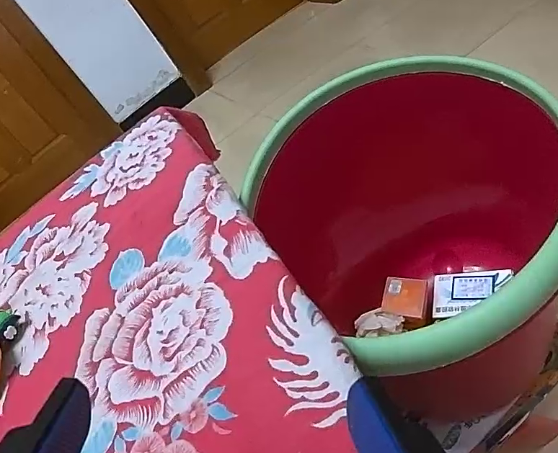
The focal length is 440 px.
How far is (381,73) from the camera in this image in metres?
0.337

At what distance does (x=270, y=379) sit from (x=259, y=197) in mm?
174

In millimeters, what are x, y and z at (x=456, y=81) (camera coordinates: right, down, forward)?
(139, -113, 310)

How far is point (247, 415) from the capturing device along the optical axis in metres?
0.182

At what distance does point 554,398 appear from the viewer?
563mm

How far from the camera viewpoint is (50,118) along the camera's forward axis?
1825 millimetres

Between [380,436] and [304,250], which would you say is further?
[304,250]

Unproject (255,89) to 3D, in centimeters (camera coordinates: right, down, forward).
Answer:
(-8.3, -55.4, 172.8)

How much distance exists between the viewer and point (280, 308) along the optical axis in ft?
0.707

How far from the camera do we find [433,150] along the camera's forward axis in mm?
373

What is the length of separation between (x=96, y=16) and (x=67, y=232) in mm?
1549

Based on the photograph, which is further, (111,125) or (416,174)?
(111,125)

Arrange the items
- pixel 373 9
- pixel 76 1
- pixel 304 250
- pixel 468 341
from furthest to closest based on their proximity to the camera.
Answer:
pixel 373 9
pixel 76 1
pixel 304 250
pixel 468 341

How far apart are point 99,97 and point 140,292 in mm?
1699

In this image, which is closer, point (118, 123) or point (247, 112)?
point (247, 112)

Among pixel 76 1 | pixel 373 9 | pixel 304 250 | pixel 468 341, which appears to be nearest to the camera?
pixel 468 341

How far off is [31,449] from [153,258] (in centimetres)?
22.3

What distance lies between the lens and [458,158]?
0.368m

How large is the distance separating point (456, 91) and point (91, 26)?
1.683 m

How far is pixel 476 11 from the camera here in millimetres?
1467

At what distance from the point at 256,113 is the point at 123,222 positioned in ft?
4.297

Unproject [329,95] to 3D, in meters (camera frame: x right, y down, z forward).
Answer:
(0.043, -0.107, 0.351)

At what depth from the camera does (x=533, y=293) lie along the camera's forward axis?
0.174 metres
